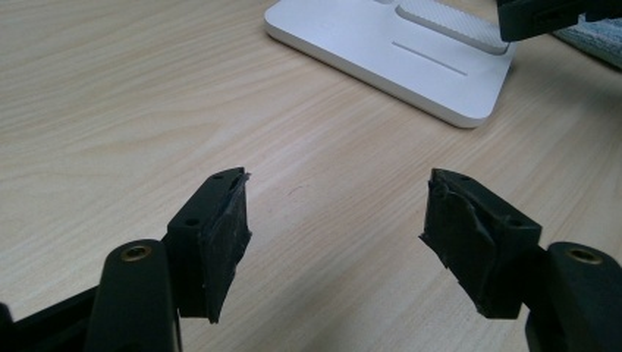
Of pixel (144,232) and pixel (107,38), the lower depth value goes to pixel (144,232).
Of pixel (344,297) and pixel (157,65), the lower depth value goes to pixel (344,297).
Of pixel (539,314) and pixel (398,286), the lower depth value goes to pixel (539,314).
